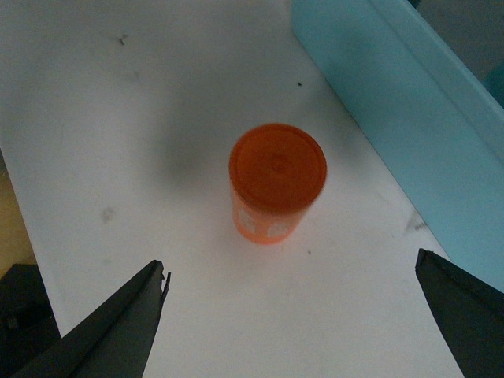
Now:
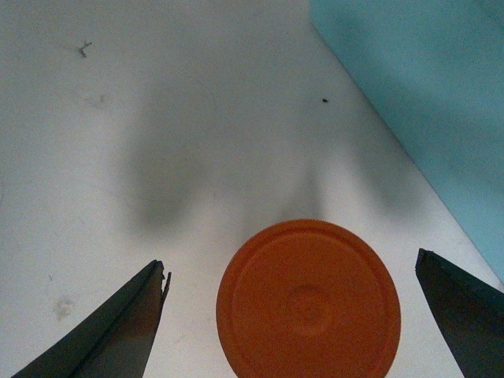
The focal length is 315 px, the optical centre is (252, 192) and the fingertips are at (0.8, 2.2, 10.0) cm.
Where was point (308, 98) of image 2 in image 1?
[287, 82]
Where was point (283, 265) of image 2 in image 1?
[267, 144]
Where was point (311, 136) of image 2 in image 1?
[289, 108]
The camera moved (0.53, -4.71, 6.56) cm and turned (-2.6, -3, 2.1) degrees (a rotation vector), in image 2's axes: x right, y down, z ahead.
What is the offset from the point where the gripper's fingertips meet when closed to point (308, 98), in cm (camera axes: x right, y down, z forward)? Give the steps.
Match in image 1: (287, 82)
Lens distortion: small
Without the rotation = (287, 82) rotated by (2.6, 3, -2.1) degrees = (300, 63)
Disparity in y = 63 - 98 = -35 px
Pixels from centre = 63 - 192 = -129 px
Depth = (focal length · move down - pixels from centre · move ahead) / disparity = (315 · (-4.71) - (-129) · 6.56) / (-35) = (-1483.65 - (-846.24)) / (-35) = -637.41 / (-35) = 18.2 cm
Right of the camera = (x - centre x) · depth / focal length = (308 - 252) · 18.2 / 315 = 3.2 cm
Down from the camera = (y - centre y) · depth / focal length = (98 - 192) · 18.2 / 315 = -5.4 cm
From the fingertips = (right, down, depth) - fingertips = (3.2, -5.4, 18.2) - (0.8, 2.2, 10.0) = (2.4, -7.6, 8.2) cm
Would the fingertips close on that exact spot? no
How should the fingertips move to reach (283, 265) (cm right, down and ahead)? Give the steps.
Match in image 1: (267, 144)
Lens distortion: small
Without the rotation = (267, 144) rotated by (2.6, 3, -2.1) degrees = (282, 128)
Disparity in y = 128 - 265 = -137 px
Pixels from centre = 128 - 192 = -64 px
Depth = (focal length · move down - pixels from centre · move ahead) / disparity = (315 · (-4.71) - (-64) · 6.56) / (-137) = (-1483.65 - (-419.84)) / (-137) = -1063.81 / (-137) = 7.8 cm
Right of the camera = (x - centre x) · depth / focal length = (283 - 252) · 7.8 / 315 = 0.8 cm
Down from the camera = (y - centre y) · depth / focal length = (265 - 192) · 7.8 / 315 = 1.8 cm
From the fingertips = (right, down, depth) - fingertips = (0.8, 1.8, 7.8) - (0.8, 2.2, 10.0) = (0.0, -0.4, -2.2) cm
Would the fingertips close on that exact spot? maybe
